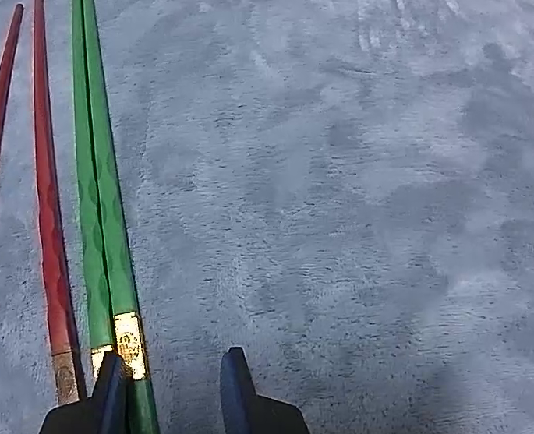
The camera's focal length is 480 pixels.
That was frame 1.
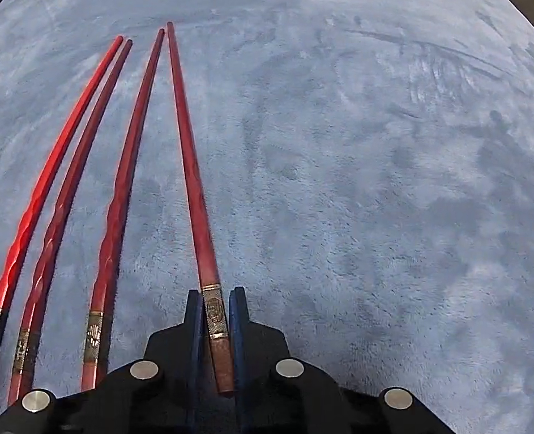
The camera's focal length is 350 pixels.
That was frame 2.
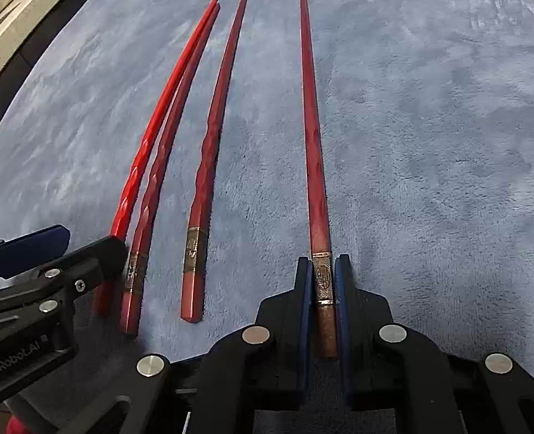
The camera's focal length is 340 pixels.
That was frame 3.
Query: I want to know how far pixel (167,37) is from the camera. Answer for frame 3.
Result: 23.9 cm.
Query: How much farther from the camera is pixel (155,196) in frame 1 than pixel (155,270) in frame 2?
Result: 2.3 cm.
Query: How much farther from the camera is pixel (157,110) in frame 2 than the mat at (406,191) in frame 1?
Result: 2.5 cm.
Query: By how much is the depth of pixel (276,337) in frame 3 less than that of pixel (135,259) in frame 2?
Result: 5.2 cm.
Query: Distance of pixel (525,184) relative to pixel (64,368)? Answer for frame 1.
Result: 16.2 cm.
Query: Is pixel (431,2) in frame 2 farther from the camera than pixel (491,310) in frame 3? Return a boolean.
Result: True
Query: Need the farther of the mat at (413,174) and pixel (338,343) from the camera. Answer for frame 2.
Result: The mat at (413,174).
